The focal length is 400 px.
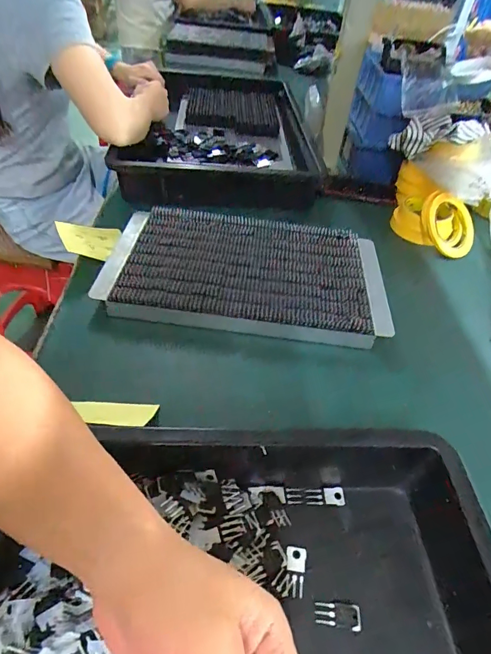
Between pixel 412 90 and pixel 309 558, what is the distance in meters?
0.80

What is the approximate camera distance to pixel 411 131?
0.74 metres

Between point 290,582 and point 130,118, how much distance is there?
82.5cm

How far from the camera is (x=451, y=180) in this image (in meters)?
0.68

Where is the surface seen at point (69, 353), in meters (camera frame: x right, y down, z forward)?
(-0.217, 0.033, 0.498)

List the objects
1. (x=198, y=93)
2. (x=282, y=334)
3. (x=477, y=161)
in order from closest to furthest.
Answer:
(x=282, y=334) < (x=477, y=161) < (x=198, y=93)

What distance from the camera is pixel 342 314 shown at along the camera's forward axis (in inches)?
20.13

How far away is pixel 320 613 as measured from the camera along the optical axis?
0.30 metres

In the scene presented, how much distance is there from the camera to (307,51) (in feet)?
5.44

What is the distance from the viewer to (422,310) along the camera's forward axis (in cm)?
55.5

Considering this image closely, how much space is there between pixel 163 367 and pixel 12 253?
679 mm

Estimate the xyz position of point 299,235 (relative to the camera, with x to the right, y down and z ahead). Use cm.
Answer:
(8.4, -14.2, 62.6)

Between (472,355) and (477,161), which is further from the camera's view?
(477,161)

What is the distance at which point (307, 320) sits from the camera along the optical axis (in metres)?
0.49

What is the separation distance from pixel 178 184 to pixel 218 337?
362mm

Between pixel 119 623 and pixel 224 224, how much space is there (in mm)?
531

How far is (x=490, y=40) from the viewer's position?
1809 mm

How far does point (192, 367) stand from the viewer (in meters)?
0.51

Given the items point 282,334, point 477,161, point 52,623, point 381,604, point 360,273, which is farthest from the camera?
point 477,161

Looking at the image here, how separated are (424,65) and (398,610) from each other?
2.924ft

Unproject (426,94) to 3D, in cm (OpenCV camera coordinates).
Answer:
(34.0, -43.7, 75.8)

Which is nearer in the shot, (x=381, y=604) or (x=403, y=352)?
(x=381, y=604)

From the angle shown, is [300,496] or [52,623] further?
[300,496]
